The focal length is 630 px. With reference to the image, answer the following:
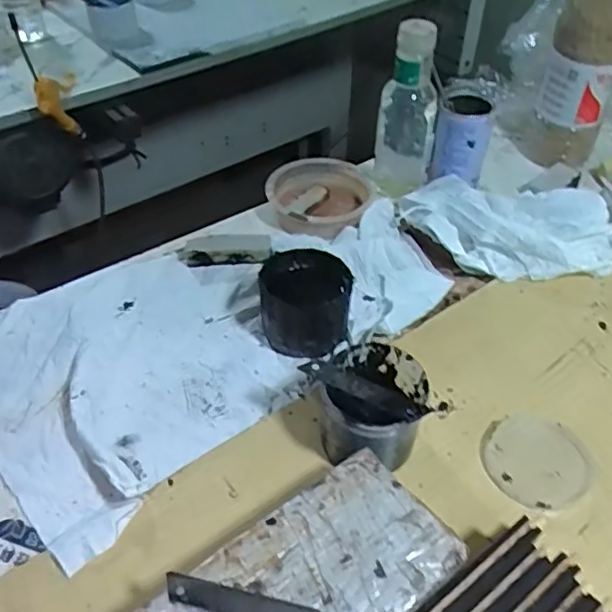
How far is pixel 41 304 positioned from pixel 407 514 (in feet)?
1.39

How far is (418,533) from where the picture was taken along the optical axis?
15.90 inches

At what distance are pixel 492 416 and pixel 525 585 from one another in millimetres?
171

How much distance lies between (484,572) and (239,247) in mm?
427

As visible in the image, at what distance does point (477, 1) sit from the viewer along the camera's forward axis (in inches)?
58.31

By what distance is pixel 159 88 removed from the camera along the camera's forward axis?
1103 mm

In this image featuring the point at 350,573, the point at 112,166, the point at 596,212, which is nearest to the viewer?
the point at 350,573

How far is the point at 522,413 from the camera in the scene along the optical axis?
54.4 centimetres

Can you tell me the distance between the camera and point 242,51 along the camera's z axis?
115.0cm

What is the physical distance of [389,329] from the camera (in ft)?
2.03

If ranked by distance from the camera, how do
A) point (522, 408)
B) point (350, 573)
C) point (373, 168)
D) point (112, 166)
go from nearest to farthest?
point (350, 573)
point (522, 408)
point (373, 168)
point (112, 166)

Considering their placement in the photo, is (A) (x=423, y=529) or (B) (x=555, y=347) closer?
(A) (x=423, y=529)

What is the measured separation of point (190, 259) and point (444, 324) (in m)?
0.28

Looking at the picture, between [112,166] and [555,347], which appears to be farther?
[112,166]

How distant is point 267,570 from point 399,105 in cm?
54.9

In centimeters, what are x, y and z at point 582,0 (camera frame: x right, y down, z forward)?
(31.3, -34.6, 71.5)

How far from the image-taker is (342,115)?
6.562 feet

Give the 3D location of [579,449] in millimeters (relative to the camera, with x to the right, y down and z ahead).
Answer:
(225, 118, 518)

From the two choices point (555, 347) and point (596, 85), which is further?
point (596, 85)

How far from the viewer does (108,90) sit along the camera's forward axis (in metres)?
0.99

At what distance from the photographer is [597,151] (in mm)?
938

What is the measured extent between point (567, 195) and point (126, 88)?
70.6cm

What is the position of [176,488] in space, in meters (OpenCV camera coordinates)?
(-0.101, 0.142, 0.491)
